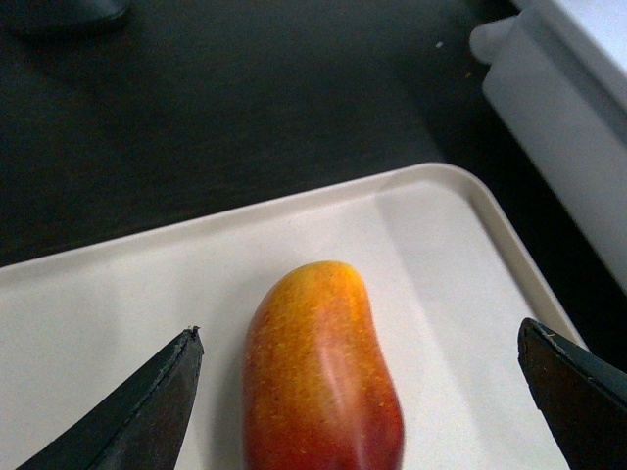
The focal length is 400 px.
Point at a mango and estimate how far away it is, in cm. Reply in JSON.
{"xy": [320, 400], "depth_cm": 13.8}
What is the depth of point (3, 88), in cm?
28.3
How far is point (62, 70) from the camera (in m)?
0.295
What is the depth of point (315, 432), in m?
0.133
